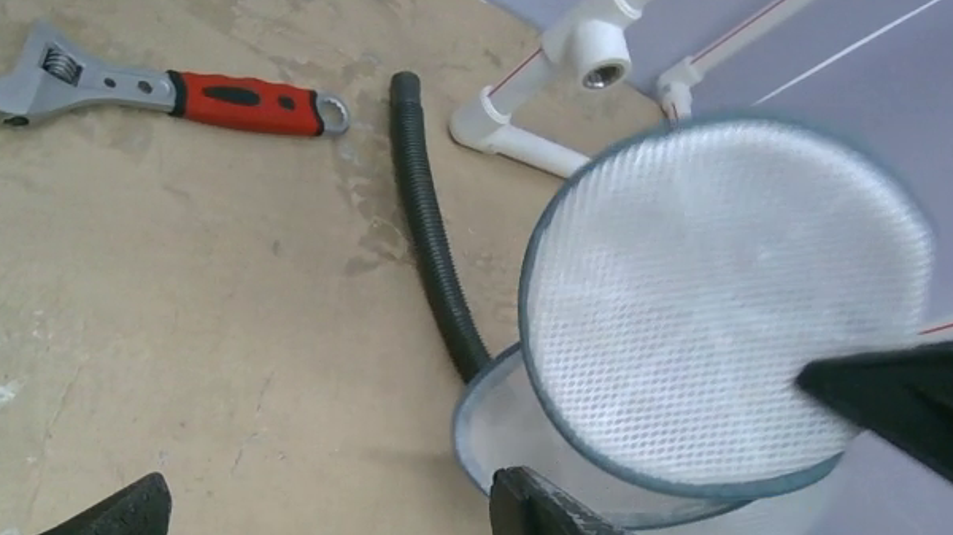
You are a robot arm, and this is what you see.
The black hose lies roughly thirty-six centimetres from the fingertips.
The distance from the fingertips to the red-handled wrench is thirty-four centimetres.
